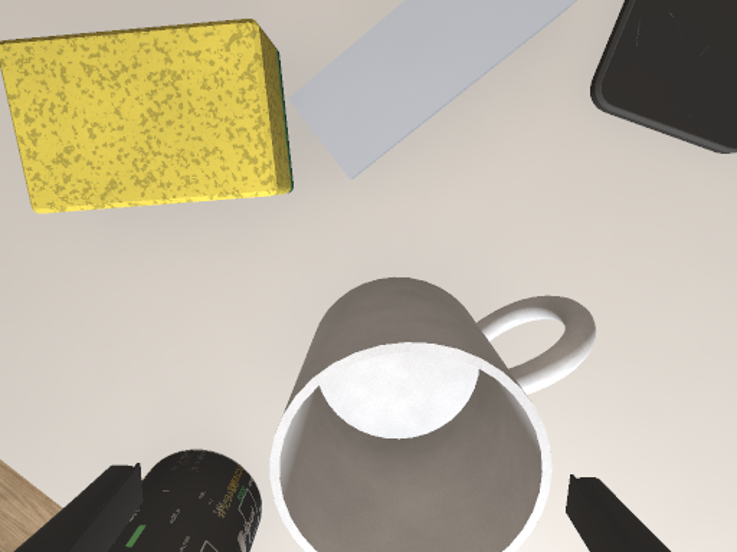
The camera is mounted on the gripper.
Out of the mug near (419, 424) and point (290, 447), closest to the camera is point (290, 447).
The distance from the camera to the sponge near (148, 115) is 17.5 centimetres.
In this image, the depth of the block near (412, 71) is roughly 18.2 centimetres.
